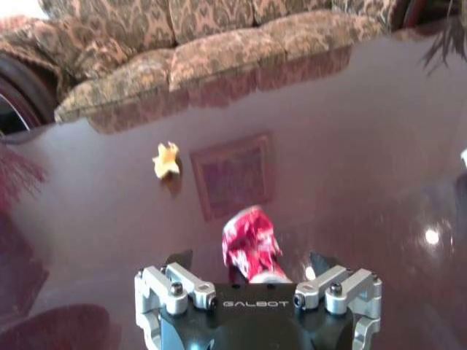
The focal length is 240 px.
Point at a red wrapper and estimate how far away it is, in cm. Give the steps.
Pixel: (250, 243)
Endpoints: (223, 258), (277, 242)
Apparent span = sqrt((277 - 223)^2 + (258 - 242)^2) = 56 px
Physical span: about 6.6 cm
Distance from the camera = focal length * physical span / apparent span = 240 * 6.6 / 56 = 28.3 cm
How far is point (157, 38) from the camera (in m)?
1.54
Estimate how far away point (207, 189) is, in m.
0.41
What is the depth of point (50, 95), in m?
1.11
